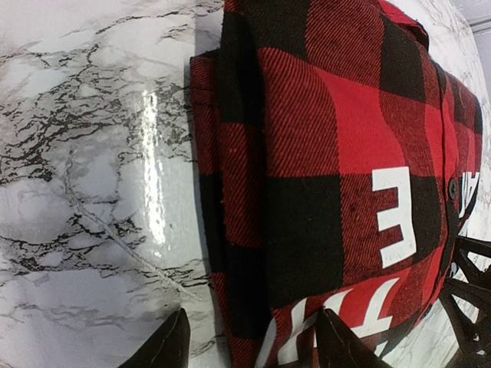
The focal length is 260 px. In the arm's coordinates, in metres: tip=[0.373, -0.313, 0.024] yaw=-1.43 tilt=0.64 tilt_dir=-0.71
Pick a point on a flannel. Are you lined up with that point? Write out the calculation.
Flannel: at (340, 141)
Where the gripper would land, going straight down: (252, 323)
Gap right in the image ≈ 0.018 m
Gap up in the image ≈ 0.067 m
Image right, in the arm's axes = (cos(yaw), sin(yaw)) = (cos(-1.43), sin(-1.43)) = (0.140, -0.990)
Image up, in the arm's axes = (-sin(yaw), cos(yaw)) = (0.990, 0.140)
Move = gap right × image right + gap up × image up = 0.018 × (0.140, -0.990) + 0.067 × (0.990, 0.140) = (0.069, -0.008) m
Target = tip + move = (0.373, -0.313) + (0.069, -0.008) = (0.442, -0.321) m
Length of the move = √(0.069² + (-0.008)²) = 0.069 m
Lined up (within 0.02 m)? 0.069 ≥ 0.02, so no
